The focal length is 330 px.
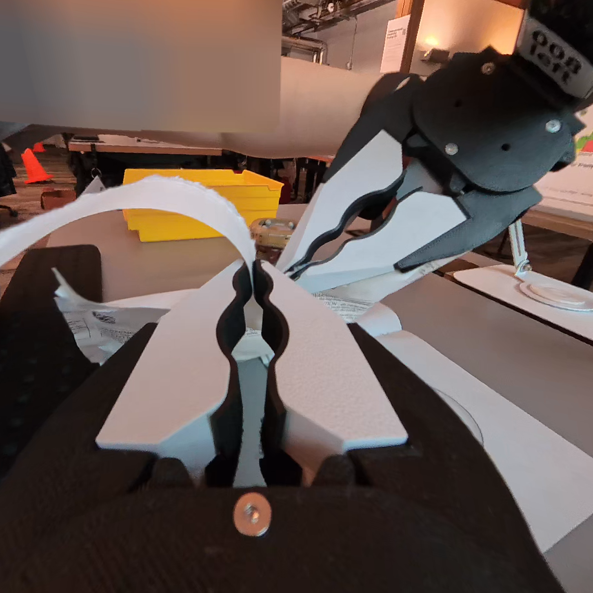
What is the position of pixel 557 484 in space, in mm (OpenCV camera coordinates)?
(167, 122, 243)

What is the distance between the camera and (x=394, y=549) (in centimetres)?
5.0

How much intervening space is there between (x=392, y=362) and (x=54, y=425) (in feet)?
0.254

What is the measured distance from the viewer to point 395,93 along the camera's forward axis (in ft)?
0.573

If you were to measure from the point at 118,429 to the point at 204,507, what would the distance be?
0.026m

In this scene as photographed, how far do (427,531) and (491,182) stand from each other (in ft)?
0.521

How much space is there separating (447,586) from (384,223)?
0.148 meters

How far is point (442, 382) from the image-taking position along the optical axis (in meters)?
0.320

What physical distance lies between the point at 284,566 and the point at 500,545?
34 millimetres

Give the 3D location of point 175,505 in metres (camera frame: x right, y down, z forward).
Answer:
(-0.019, 0.032, 0.050)

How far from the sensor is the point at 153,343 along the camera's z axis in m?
0.084

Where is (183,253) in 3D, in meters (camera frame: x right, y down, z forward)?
(-0.194, -0.074, 0.535)

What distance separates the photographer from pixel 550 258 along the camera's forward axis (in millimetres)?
3264

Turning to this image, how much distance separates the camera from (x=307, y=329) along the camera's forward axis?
0.307ft

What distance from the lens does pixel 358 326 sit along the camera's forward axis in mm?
95

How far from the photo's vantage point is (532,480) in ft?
0.793

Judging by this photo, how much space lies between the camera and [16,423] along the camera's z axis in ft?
0.629

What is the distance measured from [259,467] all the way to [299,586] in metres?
0.188
